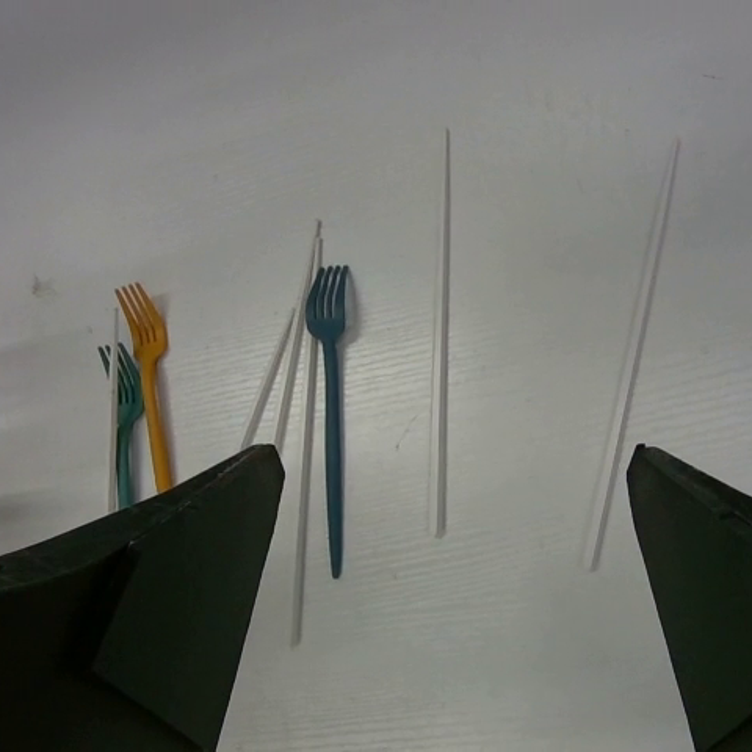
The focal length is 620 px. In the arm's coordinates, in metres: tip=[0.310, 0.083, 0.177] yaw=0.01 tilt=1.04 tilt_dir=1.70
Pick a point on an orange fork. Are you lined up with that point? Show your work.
Orange fork: pixel (149, 376)
Where the gripper would land if lowered vertically: (525, 471)
Gap right in the picture: about -0.225 m
Gap up in the picture: about 0.059 m
Picture right, in the arm's axes = (cos(yaw), sin(yaw)) = (cos(0.01), sin(0.01)) = (1.000, 0.010)
Picture up, in the arm's axes = (-sin(yaw), cos(yaw)) = (-0.010, 1.000)
Move = gap right * picture right + gap up * picture up = -0.225 * (1.000, 0.010) + 0.059 * (-0.010, 1.000) = (-0.226, 0.057) m
Target = tip + move = (0.310, 0.083) + (-0.226, 0.057) = (0.084, 0.140) m
Distance to move = sqrt((-0.226)^2 + 0.057^2) = 0.233 m
Lined up (within 0.02 m)? 0.233 >= 0.02, so no
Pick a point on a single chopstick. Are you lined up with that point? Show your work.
Single chopstick: pixel (636, 345)
Where the gripper would land if lowered vertically: (525, 471)
Gap right in the picture: about 0.059 m
Gap up in the picture: about 0.064 m
Picture right, in the arm's axes = (cos(yaw), sin(yaw)) = (cos(0.01), sin(0.01)) = (1.000, 0.010)
Picture up, in the arm's axes = (-sin(yaw), cos(yaw)) = (-0.010, 1.000)
Move = gap right * picture right + gap up * picture up = 0.059 * (1.000, 0.010) + 0.064 * (-0.010, 1.000) = (0.058, 0.065) m
Target = tip + move = (0.310, 0.083) + (0.058, 0.065) = (0.368, 0.148) m
Distance to move = sqrt(0.058^2 + 0.065^2) = 0.087 m
Lined up (within 0.02 m)? 0.087 >= 0.02, so no
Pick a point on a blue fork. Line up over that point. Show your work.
Blue fork: pixel (331, 423)
Where the gripper would land if lowered vertically: (525, 471)
Gap right in the picture: about -0.107 m
Gap up in the picture: about 0.027 m
Picture right, in the arm's axes = (cos(yaw), sin(yaw)) = (cos(0.01), sin(0.01)) = (1.000, 0.010)
Picture up, in the arm's axes = (-sin(yaw), cos(yaw)) = (-0.010, 1.000)
Move = gap right * picture right + gap up * picture up = -0.107 * (1.000, 0.010) + 0.027 * (-0.010, 1.000) = (-0.107, 0.026) m
Target = tip + move = (0.310, 0.083) + (-0.107, 0.026) = (0.203, 0.109) m
Distance to move = sqrt((-0.107)^2 + 0.026^2) = 0.110 m
Lined up already (within 0.02 m)? 0.110 >= 0.02, so no
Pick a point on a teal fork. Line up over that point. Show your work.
Teal fork: pixel (124, 415)
Where the gripper would land if lowered vertically: (525, 471)
Gap right in the picture: about -0.244 m
Gap up in the picture: about 0.035 m
Picture right, in the arm's axes = (cos(yaw), sin(yaw)) = (cos(0.01), sin(0.01)) = (1.000, 0.010)
Picture up, in the arm's axes = (-sin(yaw), cos(yaw)) = (-0.010, 1.000)
Move = gap right * picture right + gap up * picture up = -0.244 * (1.000, 0.010) + 0.035 * (-0.010, 1.000) = (-0.244, 0.033) m
Target = tip + move = (0.310, 0.083) + (-0.244, 0.033) = (0.066, 0.116) m
Distance to move = sqrt((-0.244)^2 + 0.033^2) = 0.246 m
Lined up already (within 0.02 m)? 0.246 >= 0.02, so no
